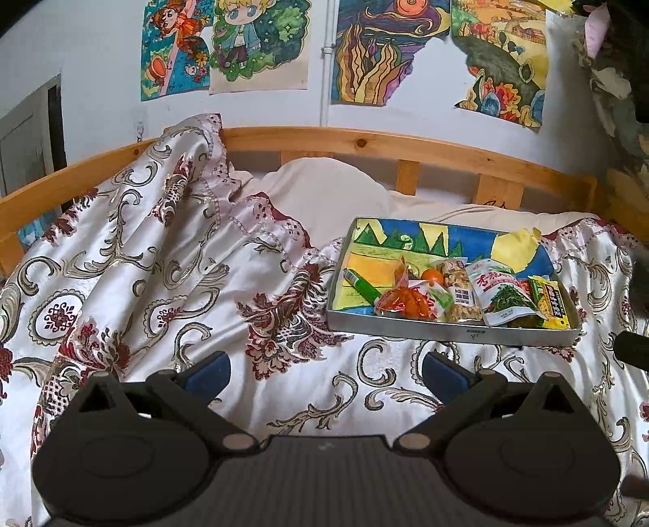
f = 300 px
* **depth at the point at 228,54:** 22.1 inches
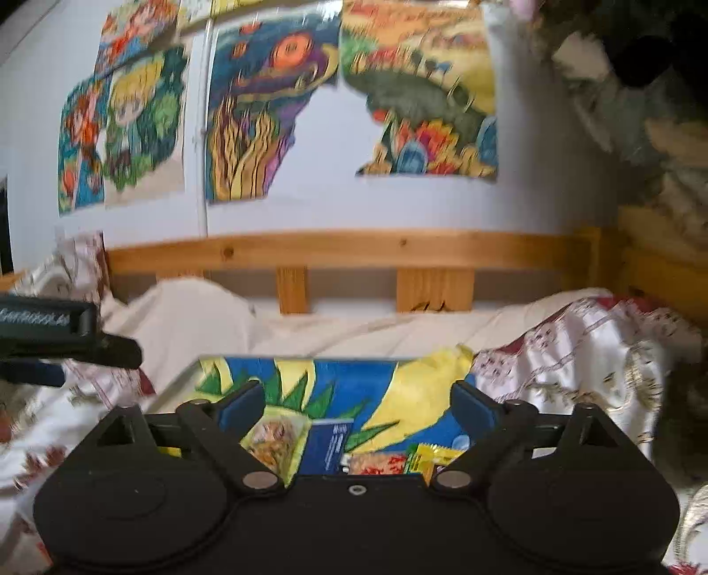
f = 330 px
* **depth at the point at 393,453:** 10.1 inches
